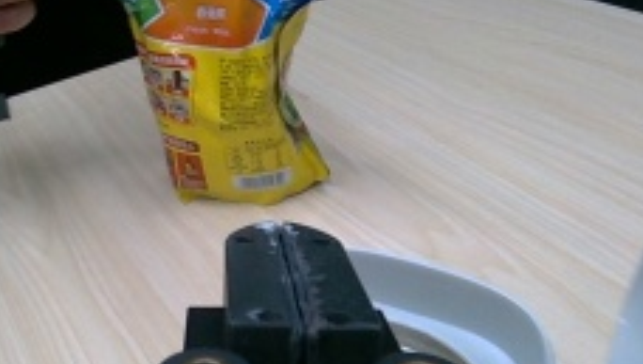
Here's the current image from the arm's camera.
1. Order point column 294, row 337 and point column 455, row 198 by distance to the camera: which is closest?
Point column 294, row 337.
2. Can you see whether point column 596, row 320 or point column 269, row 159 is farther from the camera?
Point column 269, row 159.
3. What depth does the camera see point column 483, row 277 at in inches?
About 12.4 inches.
